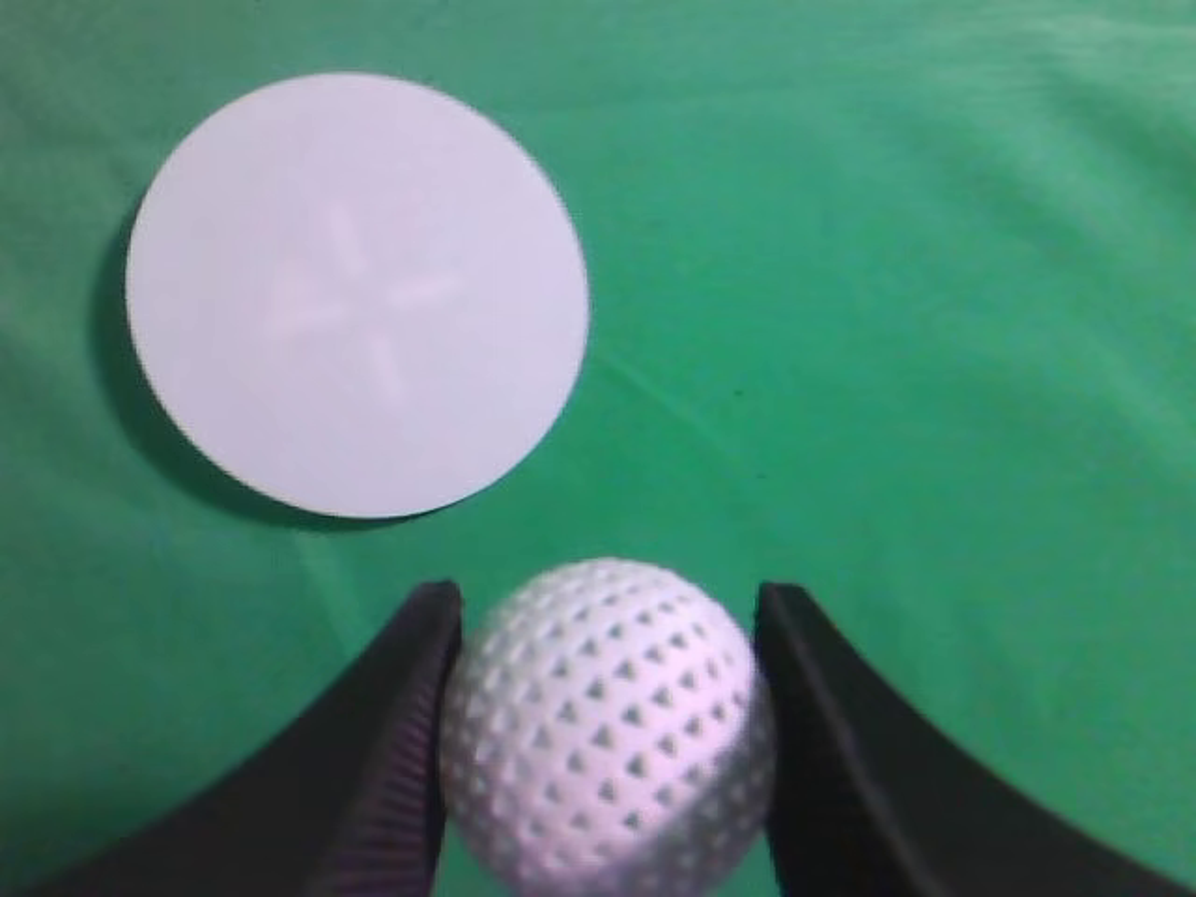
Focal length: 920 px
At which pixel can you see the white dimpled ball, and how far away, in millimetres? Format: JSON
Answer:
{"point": [608, 726], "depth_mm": 95}
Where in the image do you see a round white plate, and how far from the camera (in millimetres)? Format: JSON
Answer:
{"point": [357, 292], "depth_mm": 248}
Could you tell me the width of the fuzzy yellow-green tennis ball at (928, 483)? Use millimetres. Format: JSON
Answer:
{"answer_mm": null}
